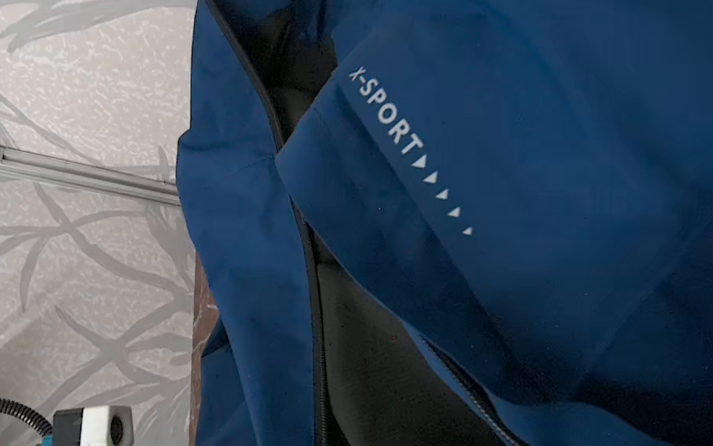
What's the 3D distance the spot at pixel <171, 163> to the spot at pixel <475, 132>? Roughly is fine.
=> Roughly 31 in
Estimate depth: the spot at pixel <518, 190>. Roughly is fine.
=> Roughly 8 in
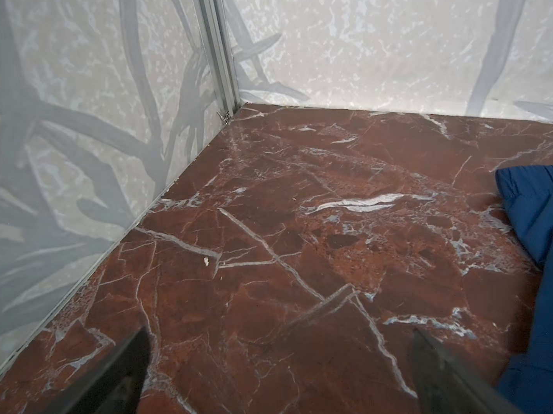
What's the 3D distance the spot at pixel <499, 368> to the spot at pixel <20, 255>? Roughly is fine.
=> Roughly 15 in
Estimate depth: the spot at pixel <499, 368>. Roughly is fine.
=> Roughly 6 in
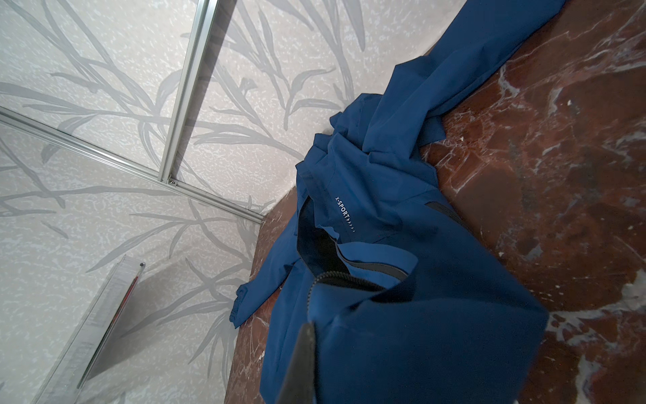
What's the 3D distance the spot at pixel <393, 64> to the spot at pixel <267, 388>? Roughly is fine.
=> Roughly 26 in
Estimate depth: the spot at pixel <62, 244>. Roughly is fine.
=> Roughly 25 in
